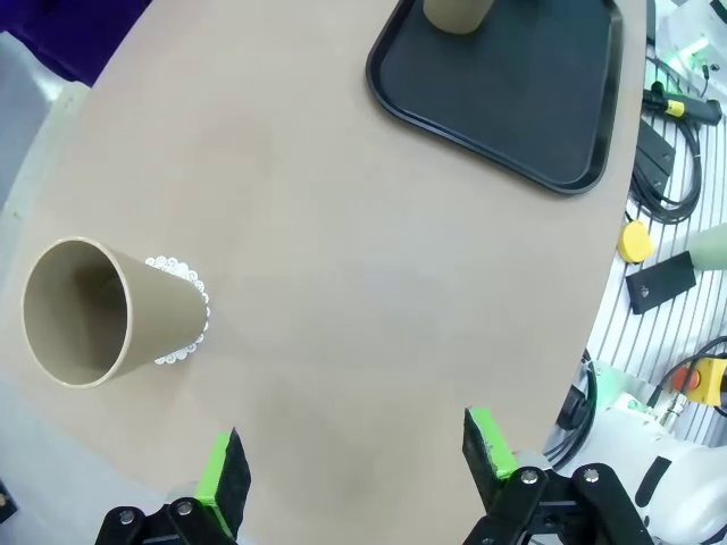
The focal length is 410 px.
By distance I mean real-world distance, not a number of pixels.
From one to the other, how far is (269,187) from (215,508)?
290 millimetres

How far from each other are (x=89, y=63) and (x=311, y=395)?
0.595 metres

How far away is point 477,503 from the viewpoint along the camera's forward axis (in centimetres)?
33.6

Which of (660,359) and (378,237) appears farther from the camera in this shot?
(660,359)

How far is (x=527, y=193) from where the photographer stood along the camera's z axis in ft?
1.189

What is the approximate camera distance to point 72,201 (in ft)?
1.060

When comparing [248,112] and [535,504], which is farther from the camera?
[248,112]

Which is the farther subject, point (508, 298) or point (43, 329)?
point (508, 298)

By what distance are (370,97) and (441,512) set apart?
1.278ft

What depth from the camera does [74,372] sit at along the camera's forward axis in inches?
7.64

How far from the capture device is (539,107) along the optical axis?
0.372 metres

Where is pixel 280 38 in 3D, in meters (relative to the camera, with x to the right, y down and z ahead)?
(-0.076, -0.240, 0.354)

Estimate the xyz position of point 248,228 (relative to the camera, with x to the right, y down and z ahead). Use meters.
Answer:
(-0.092, -0.044, 0.337)

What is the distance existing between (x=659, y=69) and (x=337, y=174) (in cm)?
66.9

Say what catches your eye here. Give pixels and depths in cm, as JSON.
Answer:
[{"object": "tray", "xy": [511, 102], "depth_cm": 36.7}, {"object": "cup", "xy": [103, 312], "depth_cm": 26.7}]

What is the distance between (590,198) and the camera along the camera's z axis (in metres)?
0.370

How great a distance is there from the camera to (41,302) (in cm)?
19.5

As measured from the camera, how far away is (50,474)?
0.312 meters
